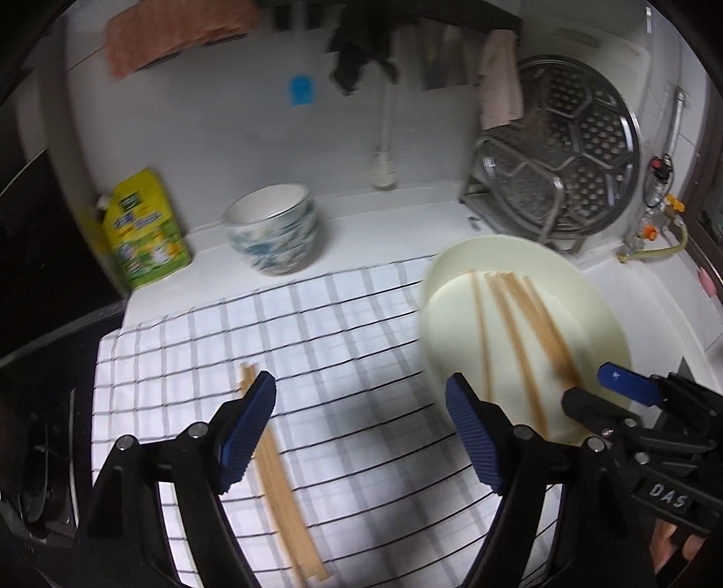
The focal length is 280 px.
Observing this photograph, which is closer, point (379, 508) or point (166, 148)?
point (379, 508)

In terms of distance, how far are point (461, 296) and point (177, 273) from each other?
43.2 centimetres

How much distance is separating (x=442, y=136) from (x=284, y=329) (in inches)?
16.67

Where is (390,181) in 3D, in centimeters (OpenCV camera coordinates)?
(5.1, -21.1, 44.6)

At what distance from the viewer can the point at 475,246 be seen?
1.078ft

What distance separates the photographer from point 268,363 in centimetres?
29.1

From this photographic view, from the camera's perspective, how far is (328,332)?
1.048 feet

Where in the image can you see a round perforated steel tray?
(583,149)

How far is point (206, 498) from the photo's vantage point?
0.046 meters

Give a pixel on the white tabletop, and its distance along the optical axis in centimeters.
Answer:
[384, 235], 44.8 centimeters

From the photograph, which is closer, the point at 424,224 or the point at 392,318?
the point at 392,318

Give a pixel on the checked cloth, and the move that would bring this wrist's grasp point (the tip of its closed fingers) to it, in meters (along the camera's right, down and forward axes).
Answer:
(353, 326), offset (-0.009, -0.008, 0.196)

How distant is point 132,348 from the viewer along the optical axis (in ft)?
0.905

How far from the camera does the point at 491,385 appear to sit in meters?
0.257

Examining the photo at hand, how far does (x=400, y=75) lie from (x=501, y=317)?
380 millimetres

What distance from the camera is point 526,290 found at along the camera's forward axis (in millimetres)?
340

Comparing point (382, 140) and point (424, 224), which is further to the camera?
point (424, 224)

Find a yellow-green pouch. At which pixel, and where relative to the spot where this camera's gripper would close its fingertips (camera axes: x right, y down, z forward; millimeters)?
(145, 231), offset (-336, -147, 194)

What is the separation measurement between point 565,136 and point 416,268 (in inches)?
12.65

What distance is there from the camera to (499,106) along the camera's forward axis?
0.302 metres

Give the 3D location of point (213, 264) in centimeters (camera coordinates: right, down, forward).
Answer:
(-23.6, -6.1, 39.5)
